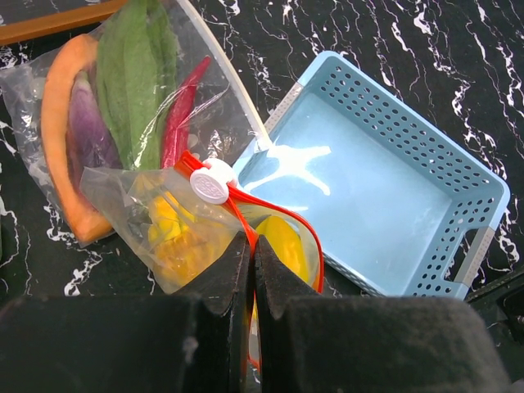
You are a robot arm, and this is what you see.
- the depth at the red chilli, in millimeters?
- about 375 millimetres
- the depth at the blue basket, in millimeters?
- about 454 millimetres
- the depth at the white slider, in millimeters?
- about 114 millimetres
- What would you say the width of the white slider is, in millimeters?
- about 17 millimetres
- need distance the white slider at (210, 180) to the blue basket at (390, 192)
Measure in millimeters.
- about 397 millimetres
